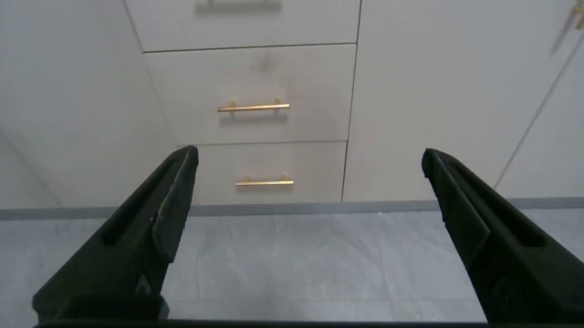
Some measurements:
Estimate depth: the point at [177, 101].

0.652 meters.

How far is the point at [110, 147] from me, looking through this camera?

0.742 meters.

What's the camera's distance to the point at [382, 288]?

0.771 meters.

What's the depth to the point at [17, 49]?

0.571 meters.

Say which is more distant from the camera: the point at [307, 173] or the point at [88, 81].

The point at [307, 173].

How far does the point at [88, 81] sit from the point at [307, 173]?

0.542 meters.

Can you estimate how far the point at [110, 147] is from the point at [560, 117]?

1.086 meters.

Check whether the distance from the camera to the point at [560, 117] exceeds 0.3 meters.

Yes.

